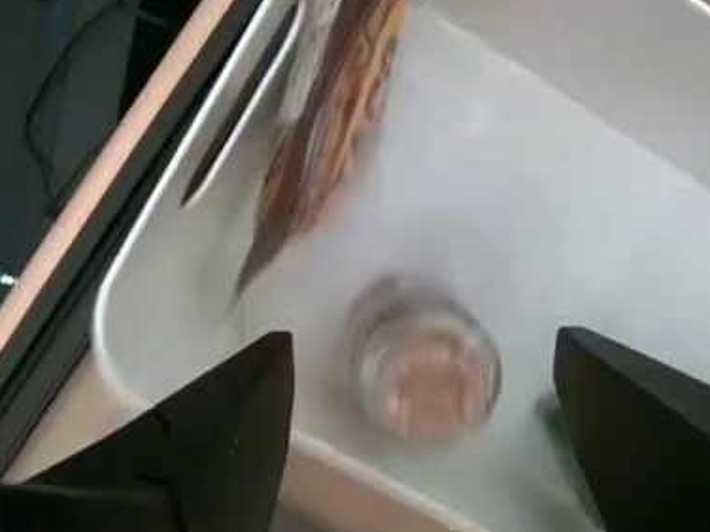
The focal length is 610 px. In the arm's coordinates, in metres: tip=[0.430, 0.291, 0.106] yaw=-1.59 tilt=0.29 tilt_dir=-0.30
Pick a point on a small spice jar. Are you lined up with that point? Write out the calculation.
Small spice jar: at (420, 355)
Spot straight below the gripper: (391, 308)
Error right in the image ≈ 0.006 m
Error up in the image ≈ -0.012 m
Image right, in the arm's axes = (cos(yaw), sin(yaw)) = (cos(-1.59), sin(-1.59)) = (-0.019, -1.000)
Image up, in the arm's axes = (-sin(yaw), cos(yaw)) = (1.000, -0.019)
Move = error right × image right + error up × image up = 0.006 × (-0.019, -1.000) + (-0.012) × (1.000, -0.019) = (-0.012, -0.006) m
New position = tip + move = (0.430, 0.291) + (-0.012, -0.006) = (0.418, 0.285) m
Length of the move = √((-0.012)² + (-0.006)²) = 0.013 m
Lined up (within 0.02 m)? 0.013 < 0.02, so yes
